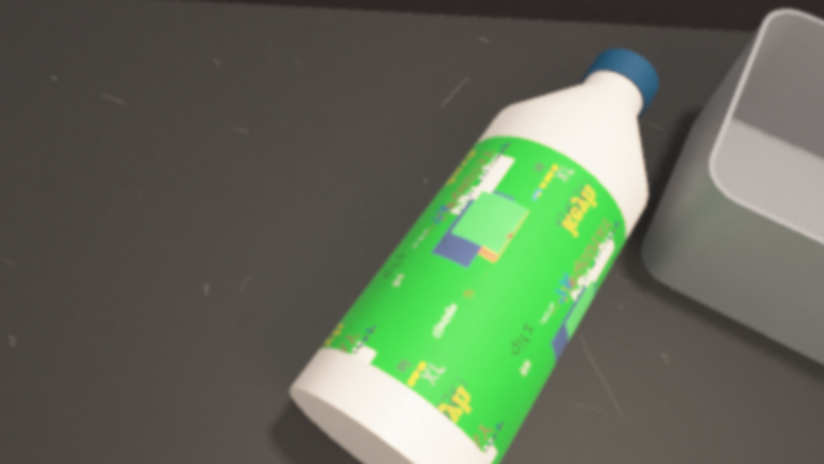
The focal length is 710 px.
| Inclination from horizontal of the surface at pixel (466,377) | 22 degrees |
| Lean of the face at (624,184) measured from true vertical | 46 degrees |
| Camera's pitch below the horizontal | 64 degrees |
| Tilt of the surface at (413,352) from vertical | 83 degrees |
